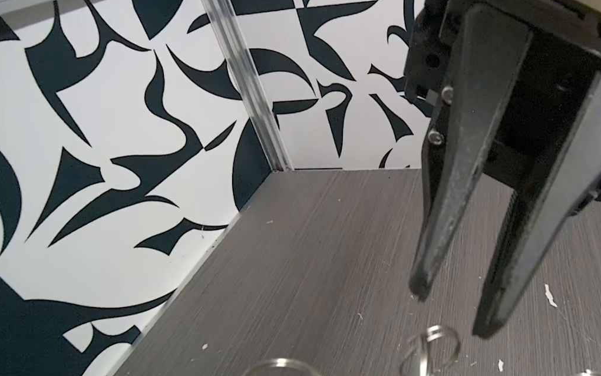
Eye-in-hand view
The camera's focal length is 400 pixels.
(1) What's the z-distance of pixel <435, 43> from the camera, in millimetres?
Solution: 137 mm
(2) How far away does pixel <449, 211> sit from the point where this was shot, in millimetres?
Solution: 94 mm
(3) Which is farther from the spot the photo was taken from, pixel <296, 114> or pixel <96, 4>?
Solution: pixel <296, 114>
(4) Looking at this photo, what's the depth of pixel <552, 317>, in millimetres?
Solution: 410 mm
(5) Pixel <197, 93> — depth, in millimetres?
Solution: 798 mm
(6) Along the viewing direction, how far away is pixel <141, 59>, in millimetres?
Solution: 705 mm
